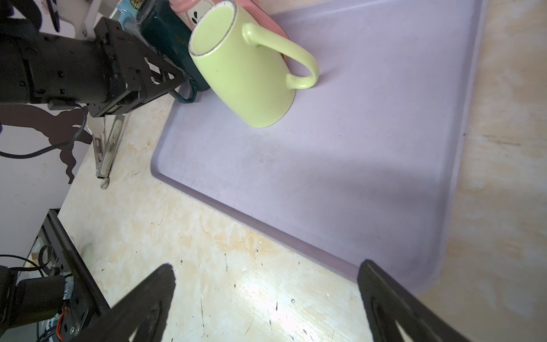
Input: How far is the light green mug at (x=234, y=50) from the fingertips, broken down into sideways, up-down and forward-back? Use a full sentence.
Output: Measured from the fingertips in the gripper frame, the light green mug lies 30 mm left, 96 mm up and 128 mm forward.
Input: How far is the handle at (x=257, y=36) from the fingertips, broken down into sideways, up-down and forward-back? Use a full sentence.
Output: Measured from the fingertips in the gripper frame, the handle at (x=257, y=36) lies 10 mm left, 106 mm up and 130 mm forward.
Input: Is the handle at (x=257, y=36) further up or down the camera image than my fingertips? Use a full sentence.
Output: The handle at (x=257, y=36) is further up in the camera image.
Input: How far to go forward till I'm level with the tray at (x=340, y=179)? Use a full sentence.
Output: The axial distance from the jaws to the tray is 94 mm.
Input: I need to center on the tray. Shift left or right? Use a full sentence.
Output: The side of the gripper that the tray is on is the right.
